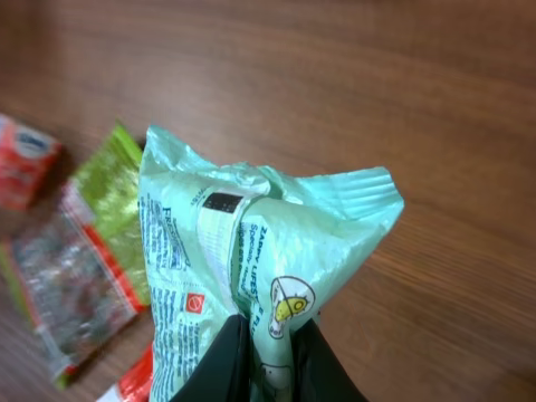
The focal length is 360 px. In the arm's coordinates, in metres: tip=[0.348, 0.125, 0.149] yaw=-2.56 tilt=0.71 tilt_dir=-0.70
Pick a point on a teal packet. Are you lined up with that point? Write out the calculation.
Teal packet: at (261, 236)
Going straight down, the gripper lands at: (271, 332)
Offset right in the picture ≈ 0.001 m
Offset up in the picture ≈ 0.023 m
Picture right, in the arm's axes = (cos(yaw), sin(yaw)) = (cos(-2.56), sin(-2.56)) = (-0.836, -0.549)
Picture up, in the arm's axes = (-sin(yaw), cos(yaw)) = (0.549, -0.836)
Move = offset right × picture right + offset up × picture up = 0.001 × (-0.836, -0.549) + 0.023 × (0.549, -0.836) = (0.012, -0.020) m
Target = tip + move = (0.348, 0.125) + (0.012, -0.020) = (0.360, 0.105) m
Distance to move = √(0.012² + (-0.020)²) = 0.023 m
Lined up (within 0.02 m)? 0.023 ≥ 0.02, so no
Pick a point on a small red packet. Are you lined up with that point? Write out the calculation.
Small red packet: at (13, 152)
Going straight down, the gripper lands at: (271, 332)
Offset right in the picture ≈ -0.258 m
Offset up in the picture ≈ 0.121 m
Picture right, in the arm's axes = (cos(yaw), sin(yaw)) = (cos(-2.56), sin(-2.56)) = (-0.836, -0.549)
Picture up, in the arm's axes = (-sin(yaw), cos(yaw)) = (0.549, -0.836)
Move = offset right × picture right + offset up × picture up = -0.258 × (-0.836, -0.549) + 0.121 × (0.549, -0.836) = (0.282, 0.040) m
Target = tip + move = (0.348, 0.125) + (0.282, 0.040) = (0.630, 0.165) m
Distance to move = √(0.282² + 0.040²) = 0.285 m
Lined up (within 0.02 m)? 0.285 ≥ 0.02, so no
